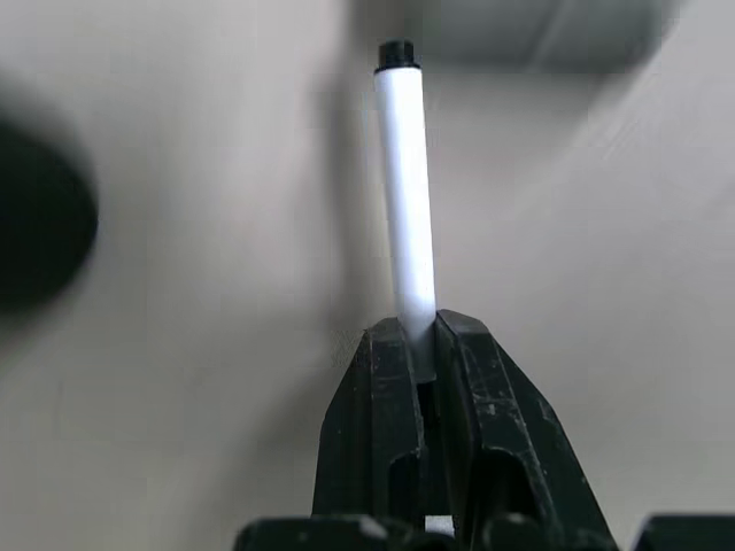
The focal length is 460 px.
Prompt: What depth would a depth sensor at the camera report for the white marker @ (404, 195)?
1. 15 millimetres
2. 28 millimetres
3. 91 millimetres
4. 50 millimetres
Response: 3. 91 millimetres

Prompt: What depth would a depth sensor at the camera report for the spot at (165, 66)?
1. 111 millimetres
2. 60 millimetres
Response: 1. 111 millimetres

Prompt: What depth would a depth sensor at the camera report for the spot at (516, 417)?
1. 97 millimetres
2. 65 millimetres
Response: 2. 65 millimetres

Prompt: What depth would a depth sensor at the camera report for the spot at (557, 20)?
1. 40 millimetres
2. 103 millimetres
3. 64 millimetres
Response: 2. 103 millimetres

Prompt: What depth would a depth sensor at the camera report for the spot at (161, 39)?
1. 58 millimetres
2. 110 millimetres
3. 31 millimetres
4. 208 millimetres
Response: 2. 110 millimetres

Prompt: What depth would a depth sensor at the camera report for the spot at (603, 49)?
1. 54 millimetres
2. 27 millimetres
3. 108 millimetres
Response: 3. 108 millimetres

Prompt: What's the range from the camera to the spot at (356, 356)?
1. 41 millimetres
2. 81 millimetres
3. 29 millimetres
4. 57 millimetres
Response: 2. 81 millimetres

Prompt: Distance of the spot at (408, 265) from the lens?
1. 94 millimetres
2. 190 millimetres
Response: 1. 94 millimetres

